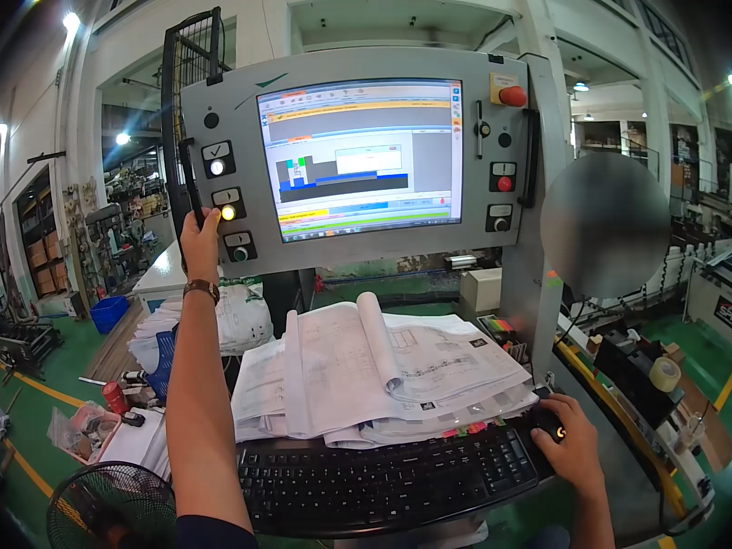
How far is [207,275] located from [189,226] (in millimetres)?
100

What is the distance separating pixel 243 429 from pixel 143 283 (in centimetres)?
188.2

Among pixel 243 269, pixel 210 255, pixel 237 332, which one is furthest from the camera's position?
pixel 237 332

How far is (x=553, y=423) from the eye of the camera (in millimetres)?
325

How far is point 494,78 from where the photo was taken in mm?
367

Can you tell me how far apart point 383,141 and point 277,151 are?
0.177 m

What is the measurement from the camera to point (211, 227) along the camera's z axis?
398 millimetres

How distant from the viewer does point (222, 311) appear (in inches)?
27.18

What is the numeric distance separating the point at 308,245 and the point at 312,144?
19.6 cm

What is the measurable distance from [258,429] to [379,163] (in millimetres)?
487

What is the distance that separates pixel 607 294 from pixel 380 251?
257.2 centimetres

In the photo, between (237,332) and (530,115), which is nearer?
(530,115)

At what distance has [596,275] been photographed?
191.3 cm

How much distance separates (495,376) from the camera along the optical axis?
1.468ft

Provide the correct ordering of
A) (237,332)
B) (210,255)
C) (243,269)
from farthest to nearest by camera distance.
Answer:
(237,332) → (243,269) → (210,255)

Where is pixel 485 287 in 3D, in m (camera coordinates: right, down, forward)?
(0.662, 0.071, 1.473)

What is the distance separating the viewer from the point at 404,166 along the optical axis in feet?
1.497

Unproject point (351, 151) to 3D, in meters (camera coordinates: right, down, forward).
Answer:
(-0.025, -0.204, 0.438)

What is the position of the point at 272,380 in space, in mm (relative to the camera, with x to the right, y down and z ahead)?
(-182, 204, 499)

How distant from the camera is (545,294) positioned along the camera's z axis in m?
0.472

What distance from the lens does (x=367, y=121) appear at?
414 mm

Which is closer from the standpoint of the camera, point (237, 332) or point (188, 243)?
point (188, 243)
